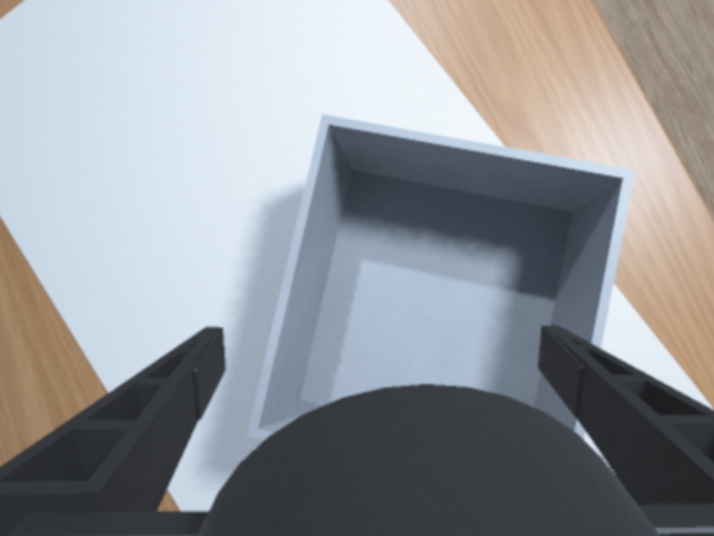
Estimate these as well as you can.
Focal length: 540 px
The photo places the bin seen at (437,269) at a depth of 32.6 cm.
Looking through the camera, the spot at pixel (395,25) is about 34.5 cm away.
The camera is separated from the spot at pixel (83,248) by 35.9 cm.
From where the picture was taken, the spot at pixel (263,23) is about 35.6 cm away.
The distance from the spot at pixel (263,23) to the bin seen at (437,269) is 19.9 cm.
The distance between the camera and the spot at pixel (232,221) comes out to 34.8 cm.
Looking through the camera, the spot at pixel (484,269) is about 32.3 cm away.
